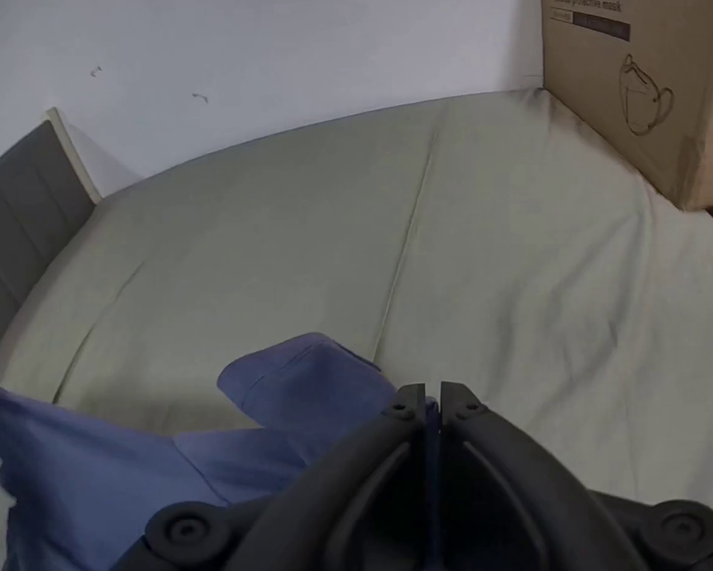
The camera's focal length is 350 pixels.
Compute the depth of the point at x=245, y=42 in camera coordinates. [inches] 28.3 inches
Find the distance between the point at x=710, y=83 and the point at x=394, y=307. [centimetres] 45.2 centimetres
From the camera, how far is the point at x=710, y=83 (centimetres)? 19.8 centimetres
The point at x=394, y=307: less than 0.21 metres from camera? No
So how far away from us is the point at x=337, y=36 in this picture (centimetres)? 70.2 centimetres
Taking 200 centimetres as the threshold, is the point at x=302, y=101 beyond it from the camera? No
